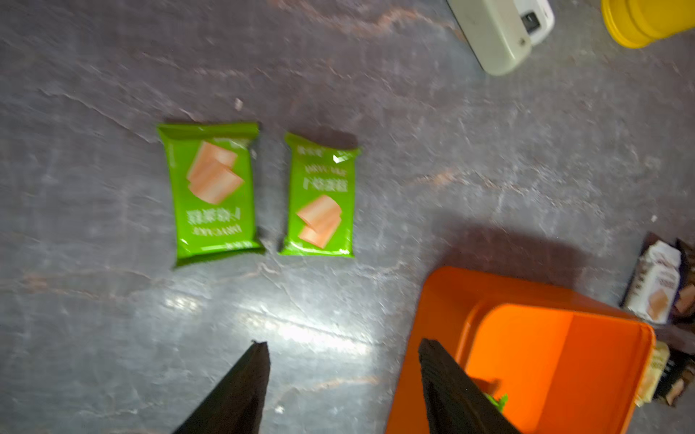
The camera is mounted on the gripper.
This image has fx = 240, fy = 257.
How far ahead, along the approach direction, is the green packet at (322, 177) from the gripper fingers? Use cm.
9.0 cm
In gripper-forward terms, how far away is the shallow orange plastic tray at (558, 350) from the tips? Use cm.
10.7 cm
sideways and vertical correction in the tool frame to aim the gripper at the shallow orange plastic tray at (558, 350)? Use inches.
8.9 in to the right / 5.8 in down
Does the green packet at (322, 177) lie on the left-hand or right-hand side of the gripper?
left
